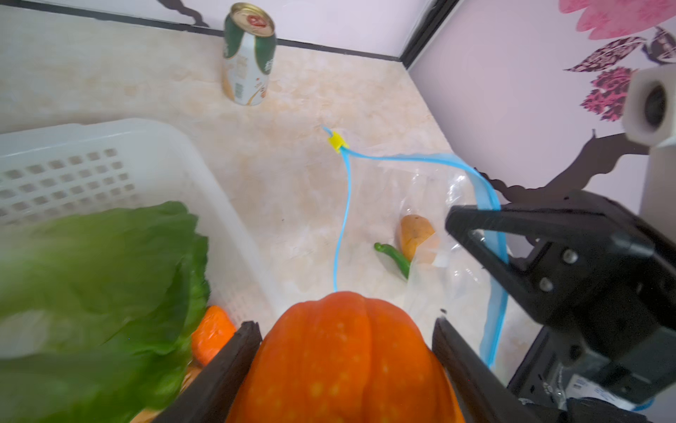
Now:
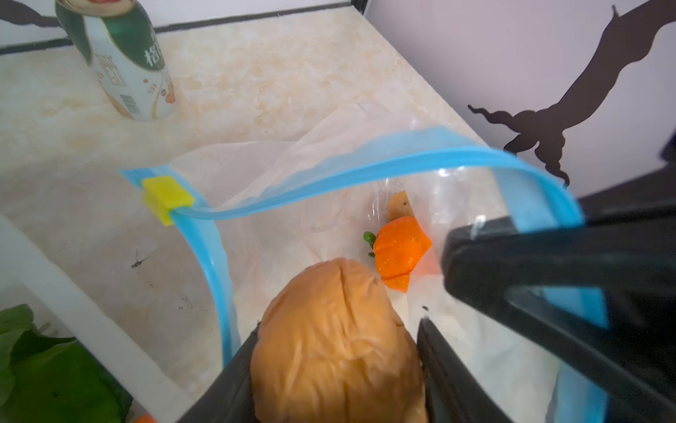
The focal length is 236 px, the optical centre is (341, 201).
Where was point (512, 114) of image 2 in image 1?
[507, 185]
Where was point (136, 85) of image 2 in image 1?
[250, 80]
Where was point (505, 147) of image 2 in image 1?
hidden
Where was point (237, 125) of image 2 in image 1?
[301, 127]
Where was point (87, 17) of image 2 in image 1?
[246, 33]
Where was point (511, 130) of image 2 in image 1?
[503, 196]
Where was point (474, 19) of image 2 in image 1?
[493, 103]
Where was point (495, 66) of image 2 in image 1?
[502, 144]
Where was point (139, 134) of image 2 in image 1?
[233, 113]
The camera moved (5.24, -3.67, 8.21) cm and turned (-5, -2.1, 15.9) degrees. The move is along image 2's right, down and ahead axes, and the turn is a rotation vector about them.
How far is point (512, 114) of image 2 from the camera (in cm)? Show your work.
Same point in image 1: (507, 185)
Lens distortion: small
With the camera's turn undone = (507, 185) rotated by (5, 2.1, -15.9) degrees = (509, 115)
Disparity in x = 509 - 512 = -3 px, too small to triangulate
Estimated depth ≈ 48.8 cm
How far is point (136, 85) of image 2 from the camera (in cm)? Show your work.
Same point in image 1: (250, 80)
Lens distortion: small, but non-square pixels can throw off triangulation
Estimated depth ≈ 24.4 cm
